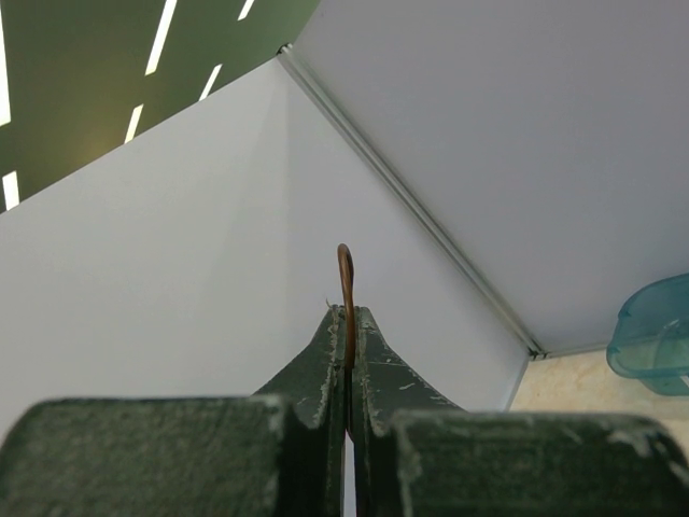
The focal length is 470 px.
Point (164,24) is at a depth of 2914 mm.
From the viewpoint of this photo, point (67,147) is 3213 mm away.
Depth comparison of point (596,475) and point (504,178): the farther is point (504,178).
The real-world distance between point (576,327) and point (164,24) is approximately 2977 mm.
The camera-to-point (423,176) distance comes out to 1058 mm.
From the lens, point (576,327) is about 1076 mm away.
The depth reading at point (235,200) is 892 mm.
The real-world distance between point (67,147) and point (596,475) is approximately 3806 mm.
